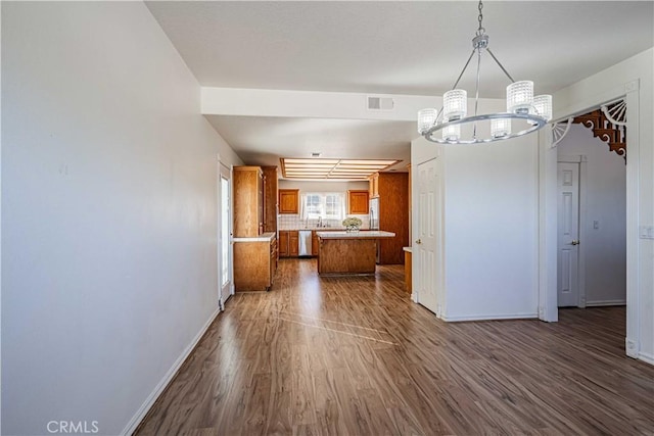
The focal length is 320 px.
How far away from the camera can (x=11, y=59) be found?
1.10 meters

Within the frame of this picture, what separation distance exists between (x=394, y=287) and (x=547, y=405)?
12.0ft

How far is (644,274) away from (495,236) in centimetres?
136

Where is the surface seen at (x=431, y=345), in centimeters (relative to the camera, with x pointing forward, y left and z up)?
(315, -103, -126)

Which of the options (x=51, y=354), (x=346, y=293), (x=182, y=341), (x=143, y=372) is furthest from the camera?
(x=346, y=293)

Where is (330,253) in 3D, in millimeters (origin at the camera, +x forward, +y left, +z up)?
(6883, -77, -769)

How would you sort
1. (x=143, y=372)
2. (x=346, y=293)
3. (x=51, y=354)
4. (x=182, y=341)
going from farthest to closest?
1. (x=346, y=293)
2. (x=182, y=341)
3. (x=143, y=372)
4. (x=51, y=354)

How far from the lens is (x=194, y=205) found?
3.24 meters

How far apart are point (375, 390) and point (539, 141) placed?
3510 mm

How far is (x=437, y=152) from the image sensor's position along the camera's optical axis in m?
3.99

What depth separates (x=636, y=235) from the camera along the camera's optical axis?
2842 millimetres

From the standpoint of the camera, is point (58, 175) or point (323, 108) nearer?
point (58, 175)

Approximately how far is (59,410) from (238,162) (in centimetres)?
518

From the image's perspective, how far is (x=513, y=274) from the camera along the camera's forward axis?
3.95 m

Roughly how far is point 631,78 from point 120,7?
4.08 m

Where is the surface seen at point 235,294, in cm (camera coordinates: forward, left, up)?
(529, 151, -127)

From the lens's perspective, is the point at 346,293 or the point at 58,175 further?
the point at 346,293

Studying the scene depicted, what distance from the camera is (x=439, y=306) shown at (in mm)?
4000

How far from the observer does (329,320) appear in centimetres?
395

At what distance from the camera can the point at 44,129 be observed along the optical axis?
1.24 m

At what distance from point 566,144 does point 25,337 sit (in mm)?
5649

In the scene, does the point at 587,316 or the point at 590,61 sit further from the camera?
the point at 587,316

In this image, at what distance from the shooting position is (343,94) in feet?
12.2
